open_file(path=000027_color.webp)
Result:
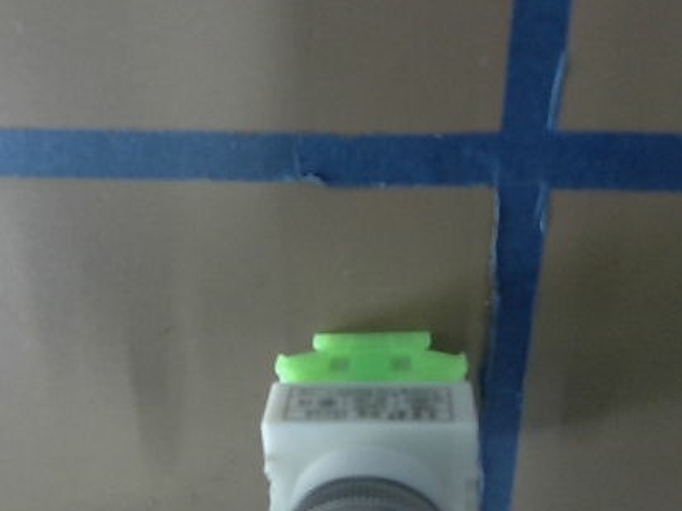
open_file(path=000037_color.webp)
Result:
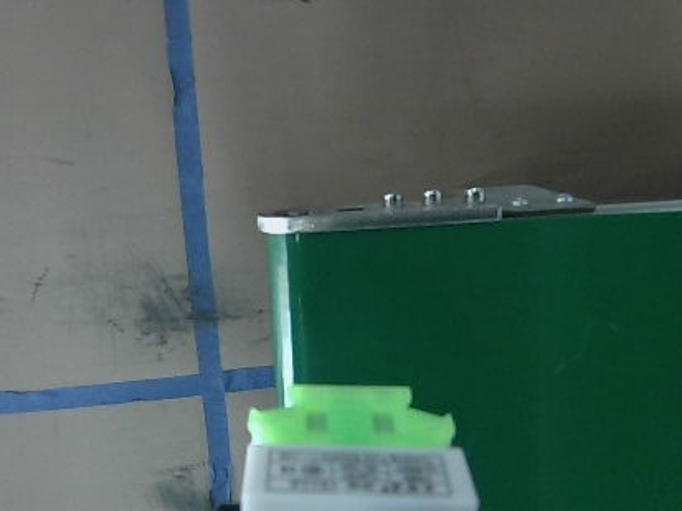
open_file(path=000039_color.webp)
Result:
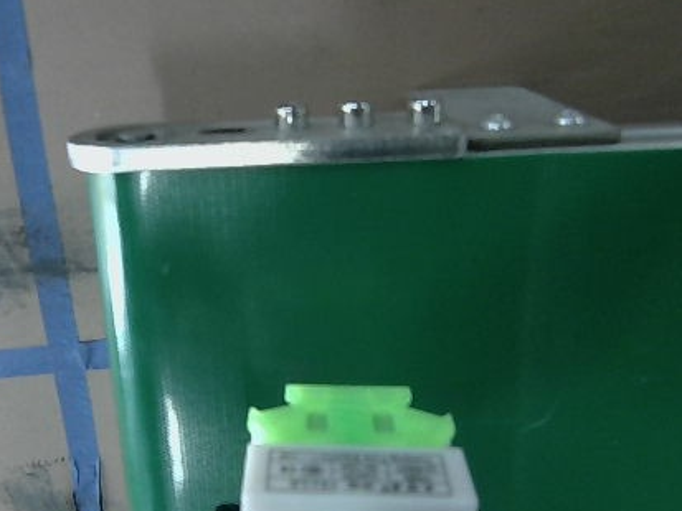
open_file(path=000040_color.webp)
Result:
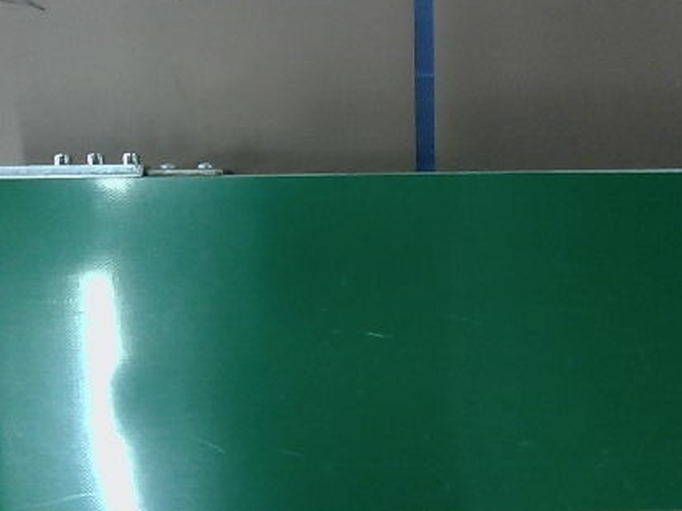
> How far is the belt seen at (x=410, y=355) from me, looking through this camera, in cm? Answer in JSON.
{"result_cm": 33.4}
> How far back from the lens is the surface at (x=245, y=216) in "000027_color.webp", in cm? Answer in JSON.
{"result_cm": 15.0}
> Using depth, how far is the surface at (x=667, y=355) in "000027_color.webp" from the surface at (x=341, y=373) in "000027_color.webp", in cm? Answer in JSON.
{"result_cm": 6.7}
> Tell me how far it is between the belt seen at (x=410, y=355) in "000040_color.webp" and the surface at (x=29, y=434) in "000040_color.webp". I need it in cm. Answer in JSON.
{"result_cm": 16.9}
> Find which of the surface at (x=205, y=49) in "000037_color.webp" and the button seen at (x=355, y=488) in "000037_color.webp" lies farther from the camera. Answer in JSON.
{"result": "surface at (x=205, y=49) in \"000037_color.webp\""}
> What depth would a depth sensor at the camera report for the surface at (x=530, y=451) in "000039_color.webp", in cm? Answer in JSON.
{"result_cm": 18.8}
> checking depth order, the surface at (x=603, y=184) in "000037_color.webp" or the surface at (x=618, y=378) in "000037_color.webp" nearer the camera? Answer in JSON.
{"result": "surface at (x=618, y=378) in \"000037_color.webp\""}
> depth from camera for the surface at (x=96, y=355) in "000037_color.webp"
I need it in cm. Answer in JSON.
{"result_cm": 33.0}
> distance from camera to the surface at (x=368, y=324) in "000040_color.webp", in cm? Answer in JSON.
{"result_cm": 33.2}
